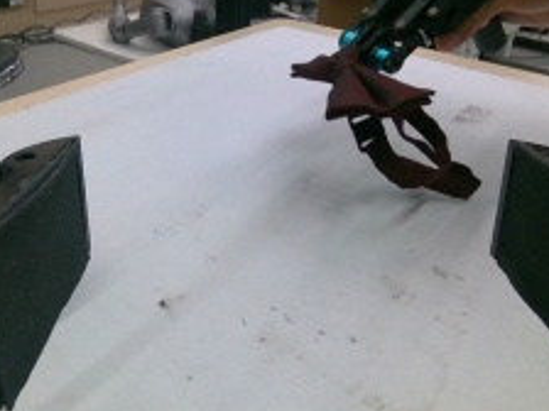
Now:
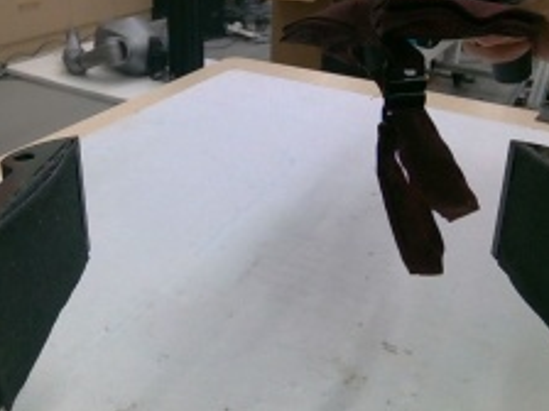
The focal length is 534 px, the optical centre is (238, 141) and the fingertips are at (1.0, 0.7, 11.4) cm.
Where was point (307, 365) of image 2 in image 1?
[355, 279]
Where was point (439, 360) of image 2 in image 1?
[491, 288]
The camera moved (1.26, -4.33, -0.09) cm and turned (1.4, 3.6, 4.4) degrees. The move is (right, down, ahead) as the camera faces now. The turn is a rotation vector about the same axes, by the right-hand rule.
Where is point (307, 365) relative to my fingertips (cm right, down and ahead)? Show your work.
In image 1: (355, 279)
Lens distortion: small
Without the rotation = (355, 279) rotated by (-1.4, -3.6, -4.4) degrees = (332, 283)
Parallax in y = 283 − 365 = -82 px
Pixels from centre = 283 − 141 = 142 px
Depth = (focal length × move down − pixels from centre × move ahead) / parallax = (534 × (-4.33) − 142 × (-0.09)) / (-82) = (-2312.22 − (-12.78)) / (-82) = -2299.44 / (-82) = 28.0 cm
Right of the camera ≈ 3.7 cm
Down from the camera ≈ 11.9 cm
From the fingertips = (right, down, depth) − fingertips = (3.7, 11.9, 28.0) − (1.0, 0.7, 11.4) = (2.7, 11.2, 16.6) cm
Would the fingertips close on that exact spot? no
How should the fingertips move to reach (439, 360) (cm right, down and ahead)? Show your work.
In image 1: (491, 288)
Lens distortion: small
Without the rotation = (491, 288) rotated by (-1.4, -3.6, -4.4) degrees = (463, 280)
Parallax in y = 280 − 360 = -80 px
Pixels from centre = 280 − 141 = 139 px
Depth = (focal length × move down − pixels from centre × move ahead) / parallax = (534 × (-4.33) − 139 × (-0.09)) / (-80) = (-2312.22 − (-12.51)) / (-80) = -2299.71 / (-80) = 28.7 cm
Right of the camera ≈ 11.0 cm
Down from the camera ≈ 12.0 cm
From the fingertips = (right, down, depth) − fingertips = (11.0, 12.0, 28.7) − (1.0, 0.7, 11.4) = (10.0, 11.3, 17.3) cm
Would the fingertips close on that exact spot? no
